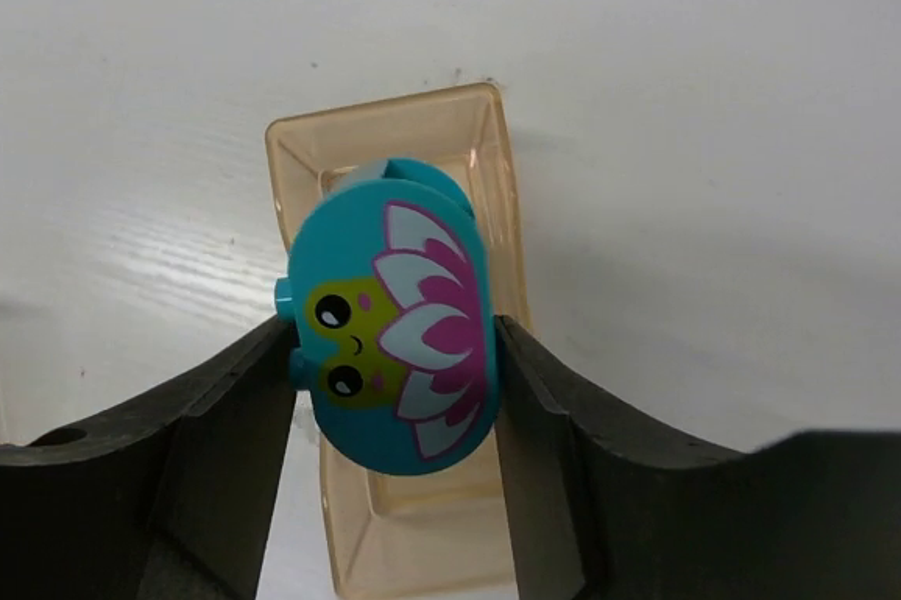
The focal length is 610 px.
Relative to the gripper, how far over to the left or right is the peach bin seen at 418,535?
Answer:
Right 0.7cm
Distance from the end of the fingers to the teal oval lego seen at 390,379, please.
Answer:
About 2.7cm
